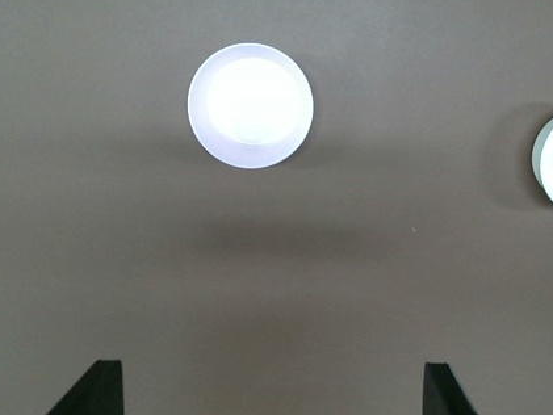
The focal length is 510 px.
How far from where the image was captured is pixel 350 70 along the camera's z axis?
0.523 m

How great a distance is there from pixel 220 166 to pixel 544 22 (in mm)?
374

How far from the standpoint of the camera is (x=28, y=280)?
1.945ft

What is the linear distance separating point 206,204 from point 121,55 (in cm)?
17.8

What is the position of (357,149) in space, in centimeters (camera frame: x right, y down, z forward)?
(8.9, -6.4, 54.5)

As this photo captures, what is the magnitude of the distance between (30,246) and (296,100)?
13.20 inches

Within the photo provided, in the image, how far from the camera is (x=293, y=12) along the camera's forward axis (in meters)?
0.510

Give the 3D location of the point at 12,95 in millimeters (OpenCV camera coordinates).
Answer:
(-274, -118, 539)

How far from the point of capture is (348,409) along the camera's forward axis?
0.627 metres

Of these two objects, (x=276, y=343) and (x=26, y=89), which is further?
(x=276, y=343)

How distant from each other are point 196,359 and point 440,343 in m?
0.290

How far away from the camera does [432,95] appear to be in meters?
0.527

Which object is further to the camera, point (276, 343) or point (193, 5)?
point (276, 343)

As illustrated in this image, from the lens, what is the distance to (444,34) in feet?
1.674

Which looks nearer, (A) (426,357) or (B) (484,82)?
(B) (484,82)

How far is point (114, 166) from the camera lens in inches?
21.91

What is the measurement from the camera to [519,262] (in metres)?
0.574

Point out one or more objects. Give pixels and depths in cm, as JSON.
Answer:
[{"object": "pink bowl", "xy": [251, 105], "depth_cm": 53.4}]
